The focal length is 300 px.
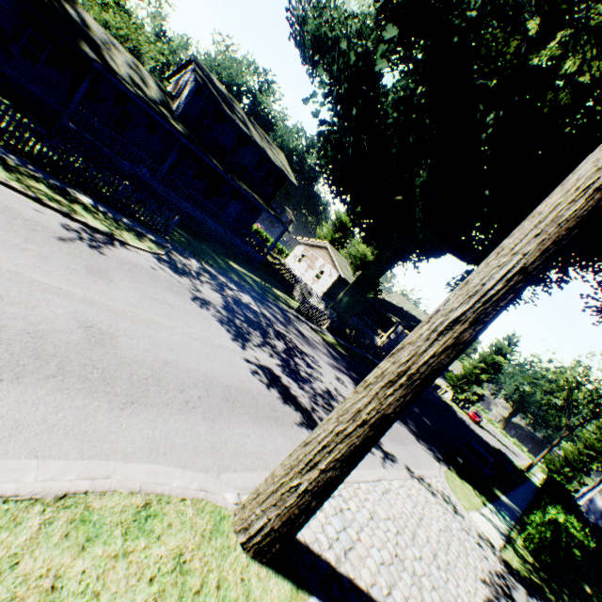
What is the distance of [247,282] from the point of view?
19375mm

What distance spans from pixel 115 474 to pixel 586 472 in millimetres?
69666

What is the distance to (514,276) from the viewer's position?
3.78 m

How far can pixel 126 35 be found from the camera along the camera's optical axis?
219 ft

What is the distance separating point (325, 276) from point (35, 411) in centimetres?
3597

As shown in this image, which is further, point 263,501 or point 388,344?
point 388,344

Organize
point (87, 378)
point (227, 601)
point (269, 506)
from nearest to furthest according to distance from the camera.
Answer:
1. point (227, 601)
2. point (269, 506)
3. point (87, 378)

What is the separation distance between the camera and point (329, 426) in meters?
4.20

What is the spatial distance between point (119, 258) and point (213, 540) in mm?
8434

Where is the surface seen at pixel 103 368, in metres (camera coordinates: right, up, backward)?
(-3.52, -1.20, -5.38)

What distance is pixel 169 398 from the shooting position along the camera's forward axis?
5.86m

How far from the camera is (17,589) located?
2.58 metres

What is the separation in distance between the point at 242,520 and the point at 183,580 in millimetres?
1035

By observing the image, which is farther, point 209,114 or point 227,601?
point 209,114

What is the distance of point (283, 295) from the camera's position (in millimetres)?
24531

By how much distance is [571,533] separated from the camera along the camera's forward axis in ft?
41.2

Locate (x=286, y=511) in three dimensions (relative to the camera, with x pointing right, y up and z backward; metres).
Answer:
(-0.20, -2.90, -4.15)

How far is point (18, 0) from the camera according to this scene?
1590 centimetres

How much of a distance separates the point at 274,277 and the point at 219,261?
34.8ft

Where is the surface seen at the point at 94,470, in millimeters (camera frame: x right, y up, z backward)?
(-2670, -2196, -3893)

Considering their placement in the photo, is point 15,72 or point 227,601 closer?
point 227,601

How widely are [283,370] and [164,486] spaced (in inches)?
278

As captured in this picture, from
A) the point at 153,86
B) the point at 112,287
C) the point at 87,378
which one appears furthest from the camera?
the point at 153,86
